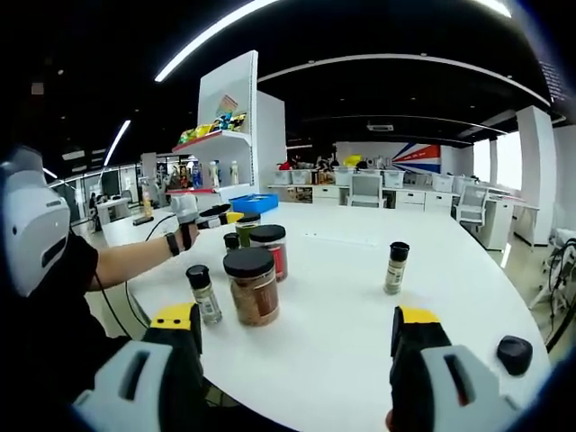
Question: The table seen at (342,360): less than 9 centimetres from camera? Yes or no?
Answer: No.

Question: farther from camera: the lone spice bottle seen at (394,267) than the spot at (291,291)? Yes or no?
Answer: No.

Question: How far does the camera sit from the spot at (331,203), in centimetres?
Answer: ~263.9 centimetres.

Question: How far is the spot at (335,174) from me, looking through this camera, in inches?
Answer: ~99.4 inches.

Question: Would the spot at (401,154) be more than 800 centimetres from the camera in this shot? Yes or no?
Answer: No.

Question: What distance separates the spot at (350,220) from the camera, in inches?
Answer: ~35.9 inches.

